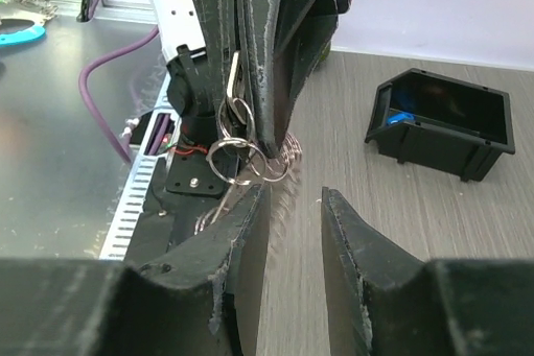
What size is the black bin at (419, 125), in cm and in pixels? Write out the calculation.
True span ≈ 18.5 cm
Opposite edges: (375, 107), (513, 144)
Span in pixels = √((513 − 375)² + (144 − 107)²) = 143 px
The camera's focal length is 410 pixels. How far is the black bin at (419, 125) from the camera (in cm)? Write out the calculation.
Depth = focal length × true span ÷ span in pixels = 410 × 18.5 ÷ 143 = 53.0 cm
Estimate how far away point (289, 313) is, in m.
0.415
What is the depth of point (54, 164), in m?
0.500
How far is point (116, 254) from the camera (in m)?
0.433
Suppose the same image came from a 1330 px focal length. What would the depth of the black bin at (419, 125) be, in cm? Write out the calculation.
Depth = focal length × true span ÷ span in pixels = 1330 × 18.5 ÷ 143 = 172.1 cm
